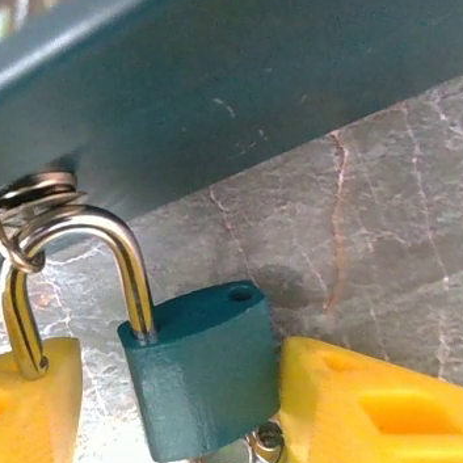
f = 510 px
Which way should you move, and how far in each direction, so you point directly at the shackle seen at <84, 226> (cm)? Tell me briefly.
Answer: 1.4 cm to the left and 3.4 cm up should do it.
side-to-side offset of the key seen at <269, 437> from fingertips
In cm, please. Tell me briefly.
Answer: 1.6 cm to the right to line up with the key seen at <269, 437>.
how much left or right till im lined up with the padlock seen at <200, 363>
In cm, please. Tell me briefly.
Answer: 0.3 cm to the right, roughly.
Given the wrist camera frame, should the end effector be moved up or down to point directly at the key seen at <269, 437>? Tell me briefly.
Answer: Go down.
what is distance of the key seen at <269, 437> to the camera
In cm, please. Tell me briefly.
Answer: 9.7 cm or so.
